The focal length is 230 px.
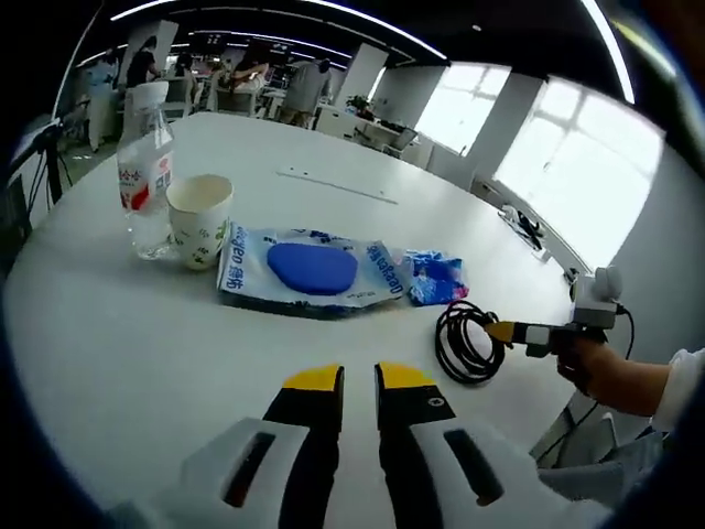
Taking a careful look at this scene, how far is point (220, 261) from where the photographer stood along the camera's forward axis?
0.195 meters

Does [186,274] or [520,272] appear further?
[520,272]

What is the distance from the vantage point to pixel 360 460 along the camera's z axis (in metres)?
0.130

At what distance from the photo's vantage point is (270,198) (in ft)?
1.153

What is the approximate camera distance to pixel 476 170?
2.731 metres

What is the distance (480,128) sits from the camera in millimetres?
2628

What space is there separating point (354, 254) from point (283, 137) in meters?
0.606

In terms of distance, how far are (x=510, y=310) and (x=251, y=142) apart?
29.86 inches

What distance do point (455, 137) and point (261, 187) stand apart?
3811mm

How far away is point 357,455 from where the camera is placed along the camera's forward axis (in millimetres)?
133

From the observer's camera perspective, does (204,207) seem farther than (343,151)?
No

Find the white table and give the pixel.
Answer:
[132, 331]

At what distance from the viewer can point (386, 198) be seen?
1.799ft

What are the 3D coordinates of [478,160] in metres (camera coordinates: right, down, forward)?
(1.649, -1.417, 2.699)

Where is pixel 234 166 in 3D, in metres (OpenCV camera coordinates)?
(-0.253, -0.193, 0.392)

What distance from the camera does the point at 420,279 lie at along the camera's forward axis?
0.323 metres

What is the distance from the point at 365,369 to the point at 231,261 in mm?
164

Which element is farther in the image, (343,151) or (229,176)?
(343,151)
